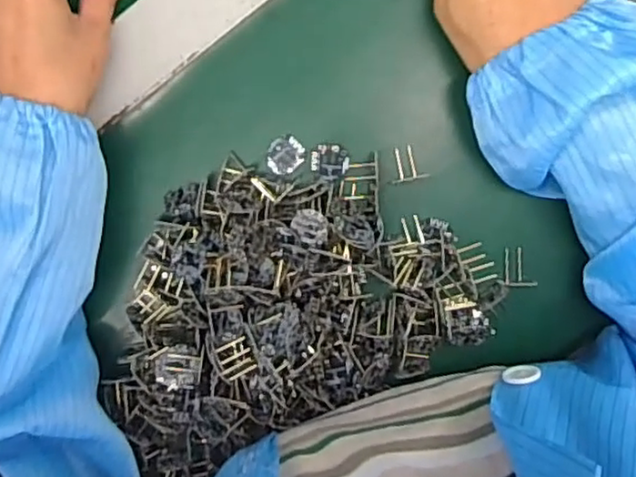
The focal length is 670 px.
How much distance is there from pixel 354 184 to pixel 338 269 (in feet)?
0.199

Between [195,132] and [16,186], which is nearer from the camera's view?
[16,186]

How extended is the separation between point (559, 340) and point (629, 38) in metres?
0.194

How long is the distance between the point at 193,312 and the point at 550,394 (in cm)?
21.3

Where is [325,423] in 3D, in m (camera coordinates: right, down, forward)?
(0.004, 0.108, 0.389)

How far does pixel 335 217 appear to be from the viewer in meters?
0.391

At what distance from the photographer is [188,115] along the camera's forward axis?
1.381ft

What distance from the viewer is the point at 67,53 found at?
1.207ft

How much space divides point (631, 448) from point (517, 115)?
0.171 meters

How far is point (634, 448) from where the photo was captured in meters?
0.293

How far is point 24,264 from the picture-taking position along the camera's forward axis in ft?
1.148

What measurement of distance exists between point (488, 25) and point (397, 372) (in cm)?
21.4

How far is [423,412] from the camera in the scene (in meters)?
0.372

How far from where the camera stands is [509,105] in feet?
1.164

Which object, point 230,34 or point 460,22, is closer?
point 460,22

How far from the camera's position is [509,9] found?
13.81 inches

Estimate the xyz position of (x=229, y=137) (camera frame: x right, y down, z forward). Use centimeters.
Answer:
(-5.6, -6.5, 42.6)

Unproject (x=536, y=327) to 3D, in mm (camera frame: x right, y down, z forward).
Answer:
(142, 58, 434)

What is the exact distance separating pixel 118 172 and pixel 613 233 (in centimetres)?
30.1

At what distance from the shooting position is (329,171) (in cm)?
42.0

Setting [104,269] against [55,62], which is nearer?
[55,62]
